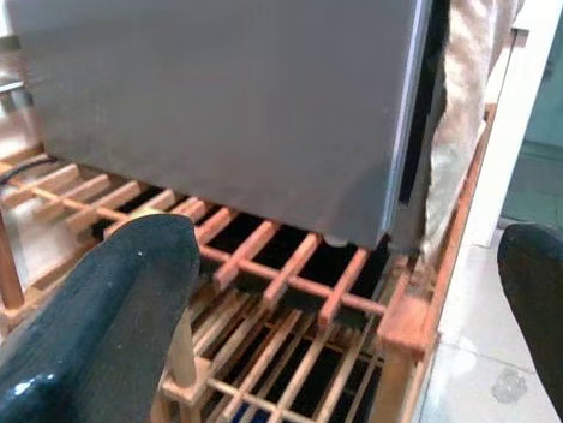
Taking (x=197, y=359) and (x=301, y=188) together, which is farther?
(x=197, y=359)

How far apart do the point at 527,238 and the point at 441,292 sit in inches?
12.54

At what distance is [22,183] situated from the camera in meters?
0.534

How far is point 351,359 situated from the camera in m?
0.556

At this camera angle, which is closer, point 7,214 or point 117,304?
point 117,304

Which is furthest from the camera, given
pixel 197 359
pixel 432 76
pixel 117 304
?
pixel 197 359

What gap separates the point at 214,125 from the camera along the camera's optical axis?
441mm

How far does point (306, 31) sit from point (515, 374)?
0.955 metres

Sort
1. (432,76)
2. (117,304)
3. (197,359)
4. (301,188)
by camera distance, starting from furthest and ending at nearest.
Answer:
(197,359)
(301,188)
(432,76)
(117,304)

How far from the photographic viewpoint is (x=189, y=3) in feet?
1.290

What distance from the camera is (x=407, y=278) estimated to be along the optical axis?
40.4 cm

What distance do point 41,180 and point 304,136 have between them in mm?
304

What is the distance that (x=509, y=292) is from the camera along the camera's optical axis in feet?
0.317

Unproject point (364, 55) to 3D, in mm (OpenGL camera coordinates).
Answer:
(59, 111, -341)

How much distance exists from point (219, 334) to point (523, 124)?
995 mm

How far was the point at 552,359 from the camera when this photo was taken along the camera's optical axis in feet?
0.267

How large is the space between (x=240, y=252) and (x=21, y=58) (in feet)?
1.119

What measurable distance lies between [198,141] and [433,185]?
0.729 ft

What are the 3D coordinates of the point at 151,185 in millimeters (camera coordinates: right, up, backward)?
(-140, 28, -534)

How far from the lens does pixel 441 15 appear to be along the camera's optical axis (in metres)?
0.316

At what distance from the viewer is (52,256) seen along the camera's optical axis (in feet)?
2.179

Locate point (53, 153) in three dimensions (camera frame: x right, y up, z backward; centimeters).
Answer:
(-26.4, 6.8, -57.4)
